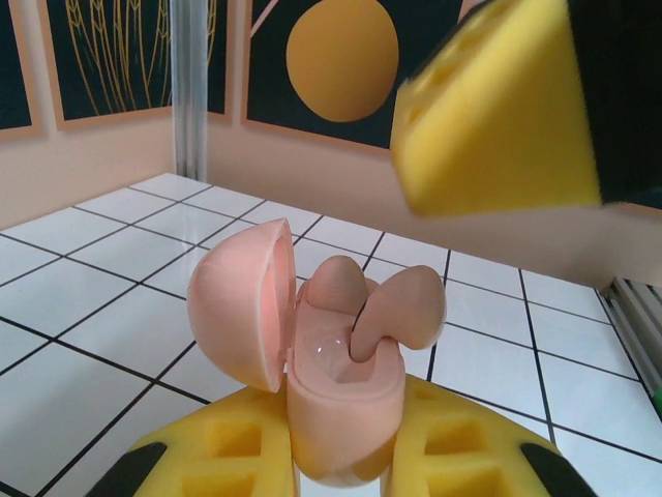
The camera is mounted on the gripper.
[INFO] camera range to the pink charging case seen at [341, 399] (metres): 0.067
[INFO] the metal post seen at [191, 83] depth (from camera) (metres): 0.687
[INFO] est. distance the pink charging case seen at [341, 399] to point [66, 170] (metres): 0.593
